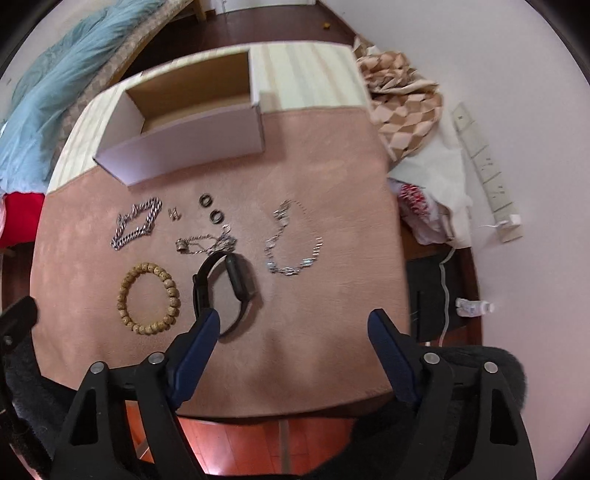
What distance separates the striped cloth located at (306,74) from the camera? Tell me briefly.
About 26.3 cm from the camera.

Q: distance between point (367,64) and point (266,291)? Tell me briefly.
~74.1 cm

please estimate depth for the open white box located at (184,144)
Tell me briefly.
I'd estimate 18.3 cm.

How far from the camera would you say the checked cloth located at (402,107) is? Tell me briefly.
I'd say 55.0 cm.

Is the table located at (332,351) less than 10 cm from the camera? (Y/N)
N

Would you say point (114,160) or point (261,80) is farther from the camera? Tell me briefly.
Point (261,80), it's more distant.

